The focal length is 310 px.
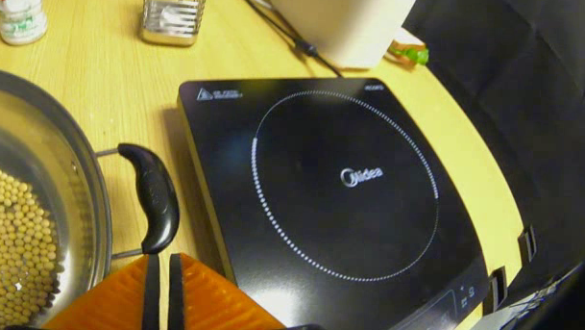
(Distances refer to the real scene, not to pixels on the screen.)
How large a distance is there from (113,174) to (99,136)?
0.048 meters

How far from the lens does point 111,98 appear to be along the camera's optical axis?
257mm

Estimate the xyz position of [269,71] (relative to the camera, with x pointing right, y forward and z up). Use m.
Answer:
(-0.025, 0.381, 0.134)

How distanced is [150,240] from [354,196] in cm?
15.9

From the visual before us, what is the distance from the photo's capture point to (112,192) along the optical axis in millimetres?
210

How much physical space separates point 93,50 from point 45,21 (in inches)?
3.55

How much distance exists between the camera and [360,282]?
8.13 inches

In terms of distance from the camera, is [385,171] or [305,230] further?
[385,171]

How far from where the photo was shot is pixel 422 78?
21.91 inches

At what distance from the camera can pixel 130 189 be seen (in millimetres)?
219

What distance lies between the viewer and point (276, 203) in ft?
0.697

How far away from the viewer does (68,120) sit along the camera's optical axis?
0.499 ft

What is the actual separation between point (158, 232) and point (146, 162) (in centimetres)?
4.5

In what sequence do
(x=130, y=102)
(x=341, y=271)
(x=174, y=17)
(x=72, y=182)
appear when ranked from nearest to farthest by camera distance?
(x=72, y=182) < (x=341, y=271) < (x=130, y=102) < (x=174, y=17)

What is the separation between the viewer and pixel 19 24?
211 mm

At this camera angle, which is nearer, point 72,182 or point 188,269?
point 188,269

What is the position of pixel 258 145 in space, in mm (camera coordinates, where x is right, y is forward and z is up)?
(-26, 233, 17)

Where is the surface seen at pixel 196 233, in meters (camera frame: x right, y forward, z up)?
(-0.071, 0.227, -0.062)

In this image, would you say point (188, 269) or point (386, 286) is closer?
point (188, 269)

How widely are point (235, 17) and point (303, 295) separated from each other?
0.448m

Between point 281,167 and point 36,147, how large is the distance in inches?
7.22

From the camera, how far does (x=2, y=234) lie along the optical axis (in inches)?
5.52

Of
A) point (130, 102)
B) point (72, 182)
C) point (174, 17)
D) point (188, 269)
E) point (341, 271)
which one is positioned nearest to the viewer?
point (188, 269)
